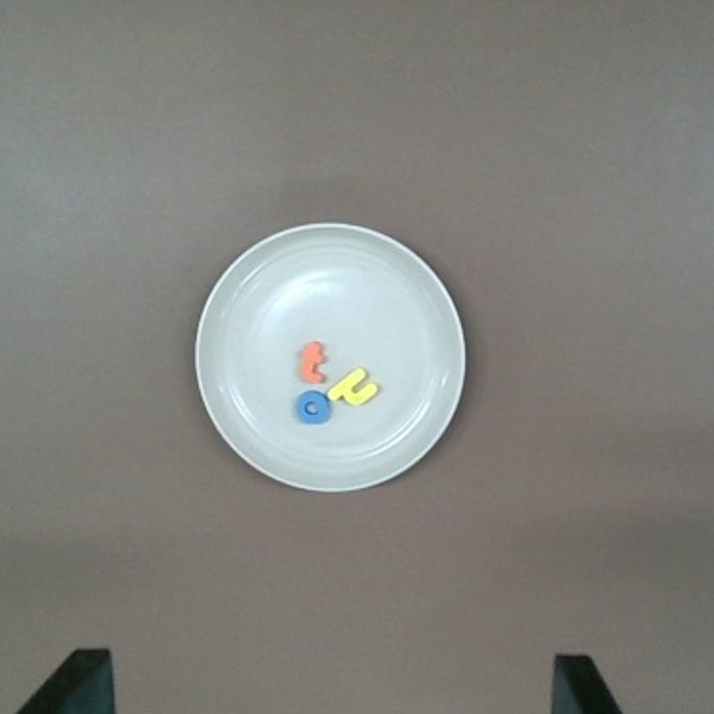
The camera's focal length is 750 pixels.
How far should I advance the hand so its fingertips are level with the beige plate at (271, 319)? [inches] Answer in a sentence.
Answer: Projected onto the approach axis, the distance from the fingertips to the beige plate at (271, 319) comes to 16.2 inches.
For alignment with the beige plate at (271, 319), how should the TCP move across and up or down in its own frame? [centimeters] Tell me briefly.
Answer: Shift 7.4 centimeters left and 7.2 centimeters up.
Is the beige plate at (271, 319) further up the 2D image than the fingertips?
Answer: Yes.
